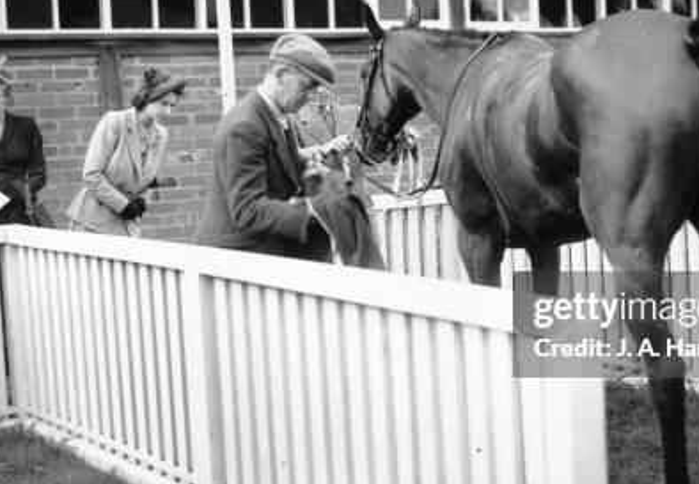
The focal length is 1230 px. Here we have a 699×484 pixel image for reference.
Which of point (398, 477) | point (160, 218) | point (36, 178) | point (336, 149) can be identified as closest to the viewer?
point (398, 477)

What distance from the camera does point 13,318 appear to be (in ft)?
21.7

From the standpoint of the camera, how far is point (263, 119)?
5.35m

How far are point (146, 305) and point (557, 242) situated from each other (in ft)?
5.82

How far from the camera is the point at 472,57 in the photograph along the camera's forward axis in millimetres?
5681

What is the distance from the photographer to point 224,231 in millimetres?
5418

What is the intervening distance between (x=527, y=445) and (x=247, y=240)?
244 cm

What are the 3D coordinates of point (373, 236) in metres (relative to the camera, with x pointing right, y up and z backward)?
(0.11, 0.02, -5.46)

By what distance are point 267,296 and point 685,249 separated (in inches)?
129

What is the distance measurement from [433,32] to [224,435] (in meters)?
2.43

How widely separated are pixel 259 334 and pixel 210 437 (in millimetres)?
586

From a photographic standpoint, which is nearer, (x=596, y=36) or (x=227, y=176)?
(x=596, y=36)

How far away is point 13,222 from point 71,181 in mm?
2594

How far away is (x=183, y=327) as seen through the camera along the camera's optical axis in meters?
4.98

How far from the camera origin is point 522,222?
5.16m

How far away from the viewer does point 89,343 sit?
5.84m

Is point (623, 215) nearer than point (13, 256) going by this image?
Yes

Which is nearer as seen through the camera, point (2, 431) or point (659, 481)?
point (659, 481)

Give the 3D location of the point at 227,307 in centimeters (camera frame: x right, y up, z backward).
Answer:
(-46, -25, -466)

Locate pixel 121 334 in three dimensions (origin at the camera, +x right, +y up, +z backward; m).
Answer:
(-1.01, -0.41, -5.51)

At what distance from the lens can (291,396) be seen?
4.26m

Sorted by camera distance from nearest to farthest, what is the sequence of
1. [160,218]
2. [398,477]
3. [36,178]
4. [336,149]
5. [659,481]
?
[398,477] < [659,481] < [336,149] < [36,178] < [160,218]

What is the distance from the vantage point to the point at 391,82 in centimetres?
631
